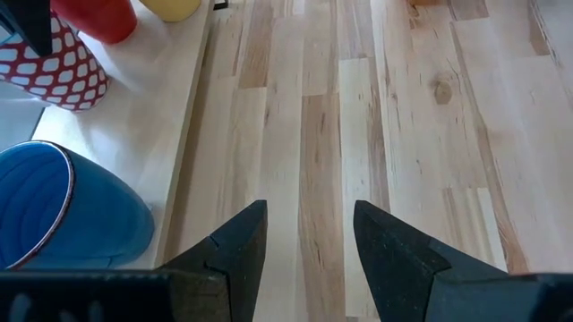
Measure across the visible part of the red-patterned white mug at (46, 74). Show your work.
True size ~ 7.3 cm
Endpoints: (27, 91), (83, 44)
Size in the image = sqrt((83 - 27)**2 + (91 - 44)**2) = 73 px
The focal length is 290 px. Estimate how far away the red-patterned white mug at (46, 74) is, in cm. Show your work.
Distance from the camera = focal length * true size / size in the image = 290 * 7.3 / 73 = 29.0 cm
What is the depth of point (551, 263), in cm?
23.1
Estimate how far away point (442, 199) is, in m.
0.267
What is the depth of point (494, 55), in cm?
31.6
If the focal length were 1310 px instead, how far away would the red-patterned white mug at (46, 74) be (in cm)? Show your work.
Distance from the camera = focal length * true size / size in the image = 1310 * 7.3 / 73 = 131.0 cm
